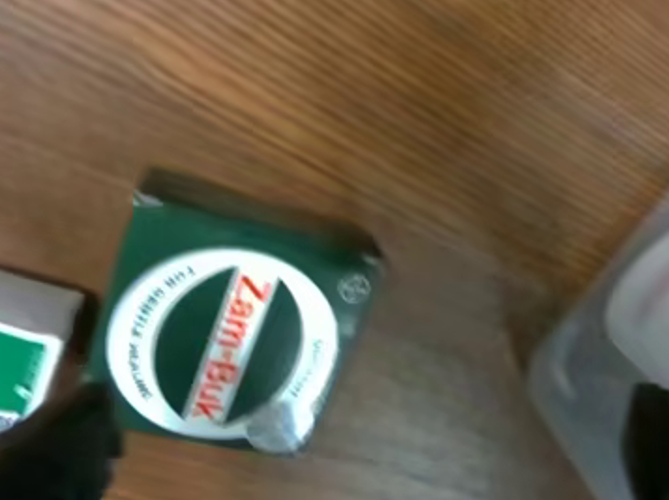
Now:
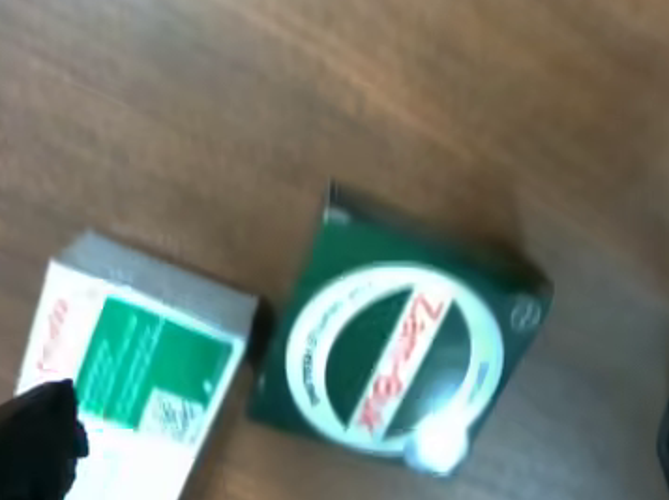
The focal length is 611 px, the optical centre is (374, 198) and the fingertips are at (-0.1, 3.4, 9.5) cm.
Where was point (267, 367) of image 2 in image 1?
[91, 365]
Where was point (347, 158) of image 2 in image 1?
[164, 140]
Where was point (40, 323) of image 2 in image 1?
out of view
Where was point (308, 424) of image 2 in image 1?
[142, 418]
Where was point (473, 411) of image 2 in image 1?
[312, 386]
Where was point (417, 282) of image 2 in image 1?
[239, 265]
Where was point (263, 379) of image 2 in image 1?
[88, 377]
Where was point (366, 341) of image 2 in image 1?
[192, 329]
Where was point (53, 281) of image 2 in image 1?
out of view
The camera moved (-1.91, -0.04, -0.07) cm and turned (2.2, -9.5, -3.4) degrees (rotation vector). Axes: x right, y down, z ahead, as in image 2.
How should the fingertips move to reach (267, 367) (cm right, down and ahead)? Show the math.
In image 1: (91, 365)
Lens distortion: small
With the camera's turn undone = (91, 365) rotated by (-2.2, 9.5, 3.4) degrees = (195, 366)
Shift in x = 195 - 267 = -72 px
Pixels from centre = 195 - 374 = -179 px
Depth = (focal length × move right - pixels from centre × move ahead) / shift = (611 × (-1.91) - (-179) × (-0.07)) / (-72) = (-1167.01 - 12.53) / (-72) = -1179.54 / (-72) = 16.4 cm
Right of the camera = (x - centre x) × depth / focal length = (267 - 374) × 16.4 / 611 = -2.9 cm
Down from the camera = (y - centre y) × depth / focal length = (367 - 198) × 16.4 / 611 = 4.5 cm
From the fingertips = (right, down, depth) - fingertips = (-2.9, 4.5, 16.4) - (-0.1, 3.4, 9.5) = (-2.8, 1.1, 6.9) cm
If I closed now, would that point be between the fingertips? no
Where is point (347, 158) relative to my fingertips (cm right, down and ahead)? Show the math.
In image 1: (164, 140)
Lens distortion: small
With the camera's turn undone = (164, 140) rotated by (-2.2, 9.5, 3.4) degrees = (275, 157)
Shift in x = 275 - 347 = -72 px
Pixels from centre = 275 - 374 = -99 px
Depth = (focal length × move right - pixels from centre × move ahead) / shift = (611 × (-1.91) - (-99) × (-0.07)) / (-72) = (-1167.01 - 6.93) / (-72) = -1173.94 / (-72) = 16.3 cm
Right of the camera = (x - centre x) × depth / focal length = (347 - 374) × 16.3 / 611 = -0.7 cm
Down from the camera = (y - centre y) × depth / focal length = (158 - 198) × 16.3 / 611 = -1.1 cm
From the fingertips = (right, down, depth) - fingertips = (-0.7, -1.1, 16.3) - (-0.1, 3.4, 9.5) = (-0.6, -4.5, 6.8) cm
If I closed now, would that point be between the fingertips? no
